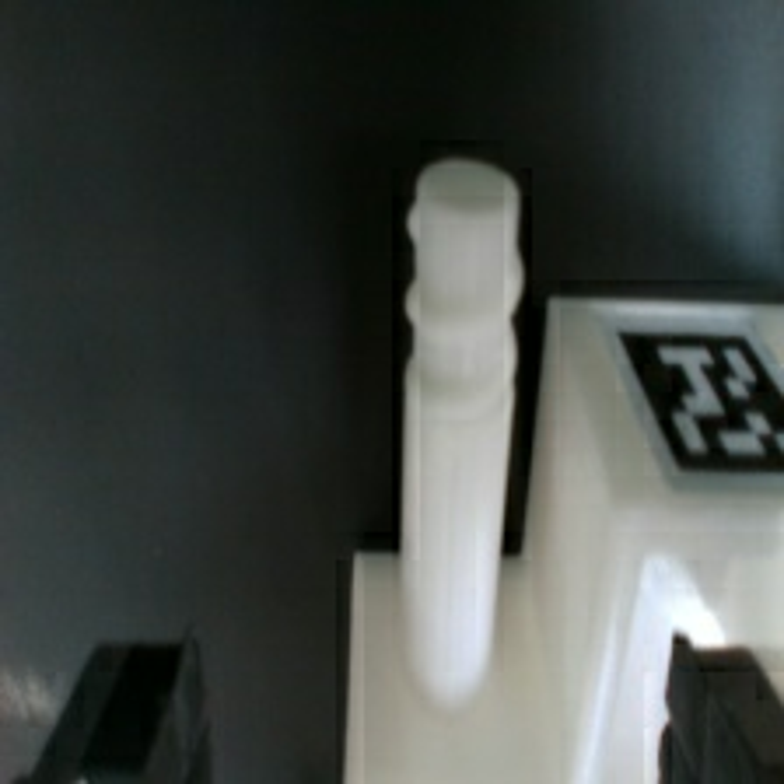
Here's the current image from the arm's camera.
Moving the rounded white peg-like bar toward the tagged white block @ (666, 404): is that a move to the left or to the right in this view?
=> right
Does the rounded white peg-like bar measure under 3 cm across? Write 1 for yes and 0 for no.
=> 1
